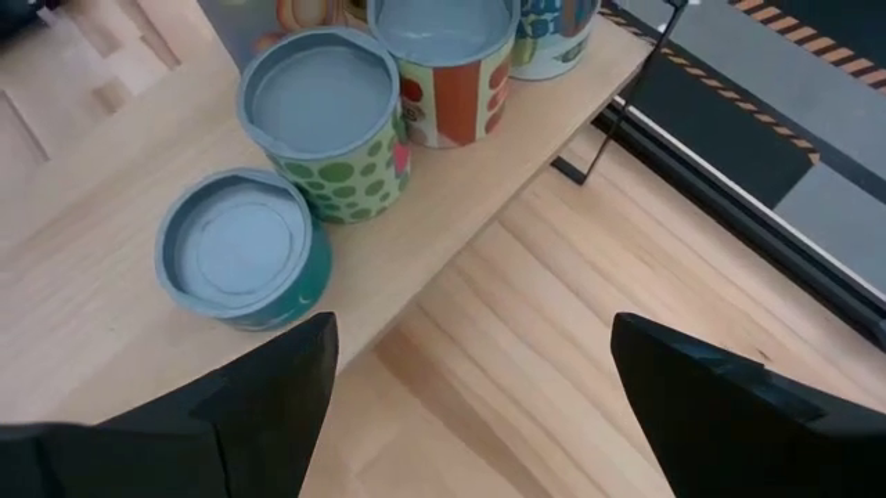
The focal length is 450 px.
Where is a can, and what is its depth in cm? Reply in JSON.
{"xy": [244, 253], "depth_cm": 18.5}
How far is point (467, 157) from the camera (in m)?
0.22
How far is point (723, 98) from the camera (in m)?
1.46
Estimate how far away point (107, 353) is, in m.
0.20
